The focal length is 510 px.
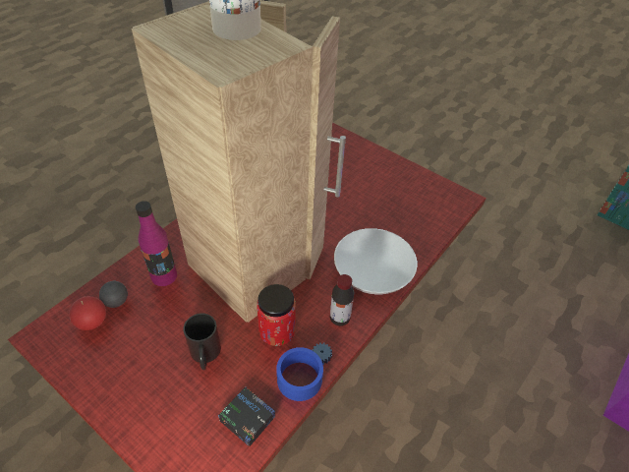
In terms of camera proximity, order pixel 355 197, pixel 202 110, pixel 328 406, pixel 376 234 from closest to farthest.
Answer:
pixel 202 110 < pixel 376 234 < pixel 355 197 < pixel 328 406

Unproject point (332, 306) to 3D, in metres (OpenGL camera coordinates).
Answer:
(0.039, -0.150, -1.084)

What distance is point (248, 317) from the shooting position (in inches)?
43.47

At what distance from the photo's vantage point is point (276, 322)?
1005 millimetres

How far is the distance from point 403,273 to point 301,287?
24.5 cm

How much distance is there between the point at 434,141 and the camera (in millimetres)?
2647

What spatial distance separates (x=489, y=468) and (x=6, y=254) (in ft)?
6.424

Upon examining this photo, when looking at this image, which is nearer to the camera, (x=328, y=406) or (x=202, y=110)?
(x=202, y=110)

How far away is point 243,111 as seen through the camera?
739mm

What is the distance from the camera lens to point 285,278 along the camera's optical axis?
1127 mm

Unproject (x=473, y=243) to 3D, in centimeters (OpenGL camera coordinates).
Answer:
(68.2, -3.2, -217.5)

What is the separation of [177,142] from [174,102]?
3.53 inches

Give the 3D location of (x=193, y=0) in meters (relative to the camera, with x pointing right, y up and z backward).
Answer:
(-0.481, 0.933, -2.007)

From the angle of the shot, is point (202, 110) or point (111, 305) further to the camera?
point (111, 305)

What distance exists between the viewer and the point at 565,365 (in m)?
1.800

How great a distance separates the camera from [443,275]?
2.051m

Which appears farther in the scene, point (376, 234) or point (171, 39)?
point (376, 234)

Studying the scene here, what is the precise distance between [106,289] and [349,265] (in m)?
0.550

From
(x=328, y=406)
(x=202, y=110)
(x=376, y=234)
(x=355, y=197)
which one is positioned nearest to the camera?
(x=202, y=110)

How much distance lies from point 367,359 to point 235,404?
2.955 feet

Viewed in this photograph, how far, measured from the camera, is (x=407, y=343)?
6.026 ft

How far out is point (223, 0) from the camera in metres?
0.730

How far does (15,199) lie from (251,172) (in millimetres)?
1884
